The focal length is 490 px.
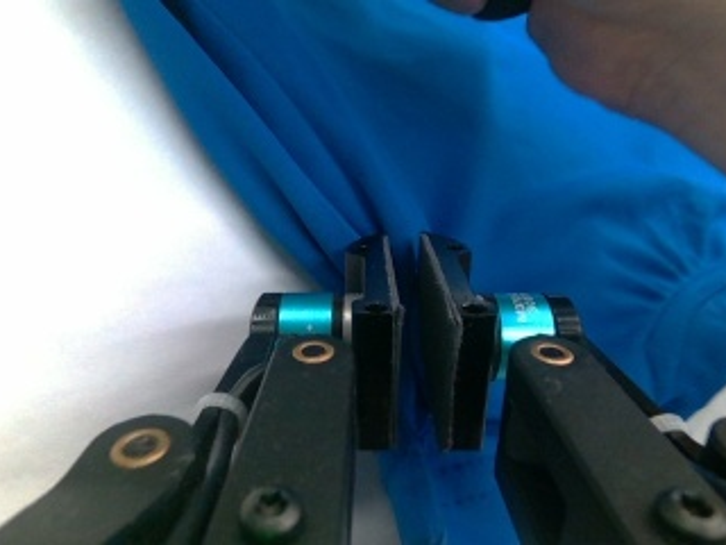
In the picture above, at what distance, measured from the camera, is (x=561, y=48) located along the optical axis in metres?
0.128

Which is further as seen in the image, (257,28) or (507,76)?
(507,76)

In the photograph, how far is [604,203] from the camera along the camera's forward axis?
0.597ft

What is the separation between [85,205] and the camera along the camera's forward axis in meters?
0.120

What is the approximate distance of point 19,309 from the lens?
0.107m

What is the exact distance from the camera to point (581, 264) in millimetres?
169

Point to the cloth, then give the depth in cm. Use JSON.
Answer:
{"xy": [513, 171], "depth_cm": 17.4}

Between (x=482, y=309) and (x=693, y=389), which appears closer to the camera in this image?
(x=482, y=309)

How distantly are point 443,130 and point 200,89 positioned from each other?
0.082 metres

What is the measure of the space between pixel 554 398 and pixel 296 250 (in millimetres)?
78

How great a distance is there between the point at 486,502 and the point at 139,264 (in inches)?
3.97

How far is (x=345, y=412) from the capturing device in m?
0.062

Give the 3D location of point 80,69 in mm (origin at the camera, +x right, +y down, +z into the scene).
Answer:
(-76, -55, 131)

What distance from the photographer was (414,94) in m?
0.169

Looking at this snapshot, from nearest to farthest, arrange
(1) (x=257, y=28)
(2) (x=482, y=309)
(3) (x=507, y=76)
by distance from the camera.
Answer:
(2) (x=482, y=309) → (1) (x=257, y=28) → (3) (x=507, y=76)

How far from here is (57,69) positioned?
0.128 m

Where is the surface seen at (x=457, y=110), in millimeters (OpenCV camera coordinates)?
(33, -57, 173)

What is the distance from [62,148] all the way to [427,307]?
3.87 inches
